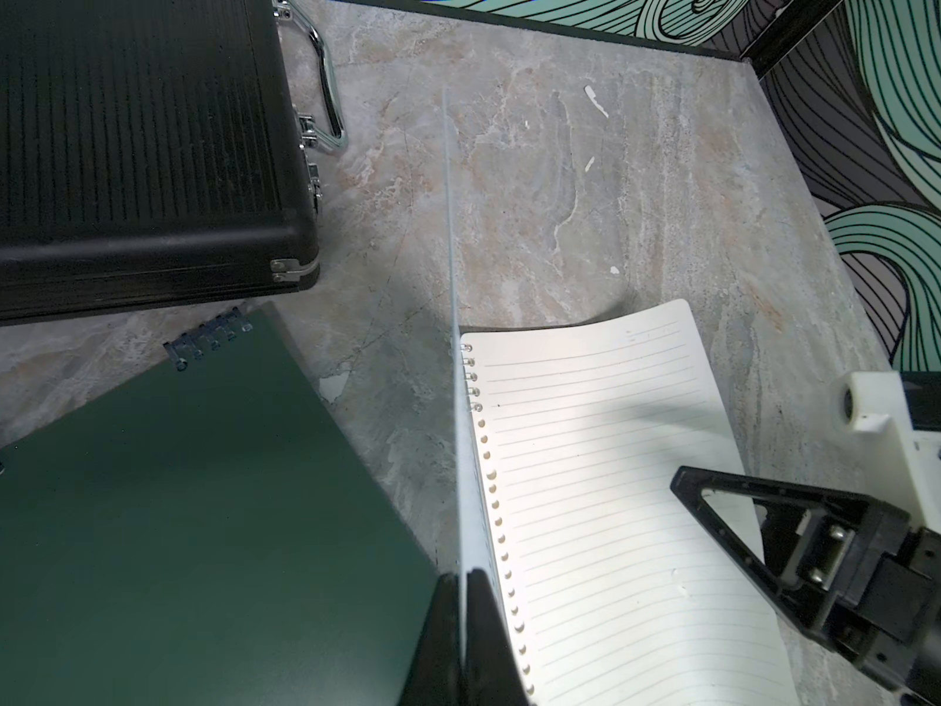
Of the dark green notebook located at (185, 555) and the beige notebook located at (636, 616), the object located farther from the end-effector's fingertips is the beige notebook.
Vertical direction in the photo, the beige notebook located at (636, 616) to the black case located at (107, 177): up.
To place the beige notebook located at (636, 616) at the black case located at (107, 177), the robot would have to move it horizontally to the left in the image.
